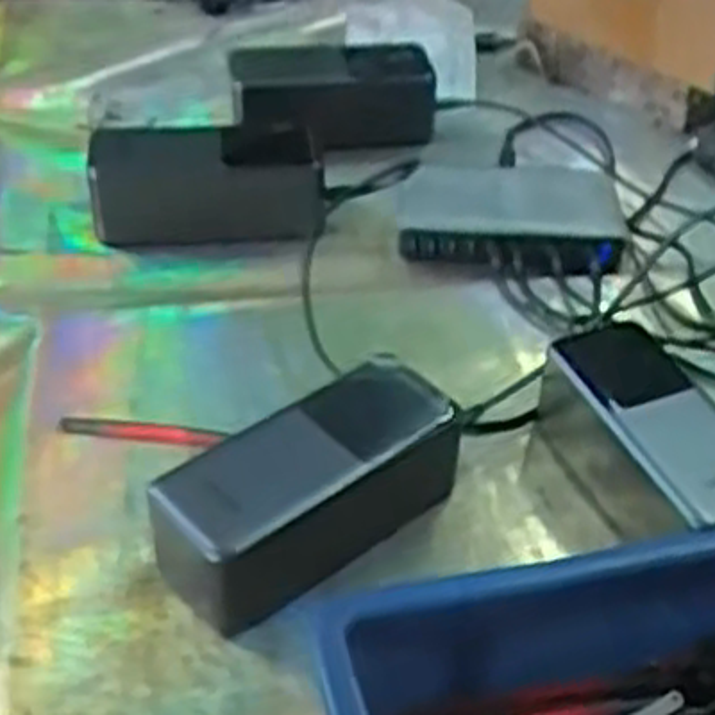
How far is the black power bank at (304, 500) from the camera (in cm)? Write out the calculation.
Opposite edges: (164, 580), (455, 405)
Actual size ≈ 14.2 cm
Size in pixels = sqrt((455 - 164)^2 + (580 - 405)^2) = 340 px
Focal length ≈ 1220 px
Depth = focal length * actual size / size in pixels = 1220 * 14.2 / 340 = 51.0 cm
